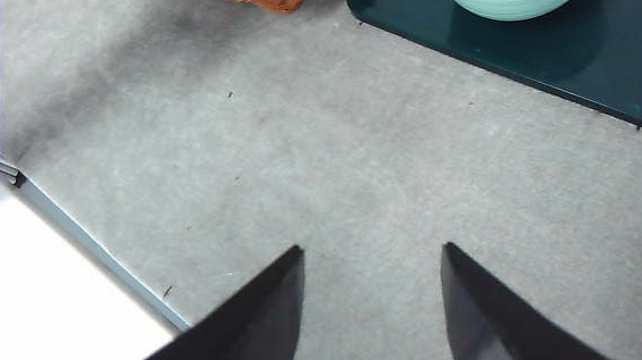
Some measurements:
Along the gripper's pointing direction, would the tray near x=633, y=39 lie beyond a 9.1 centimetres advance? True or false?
True.
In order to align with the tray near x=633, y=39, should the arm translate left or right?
Right.
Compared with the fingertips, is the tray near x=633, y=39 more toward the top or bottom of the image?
Top.
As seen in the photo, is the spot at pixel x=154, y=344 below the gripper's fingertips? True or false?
True.
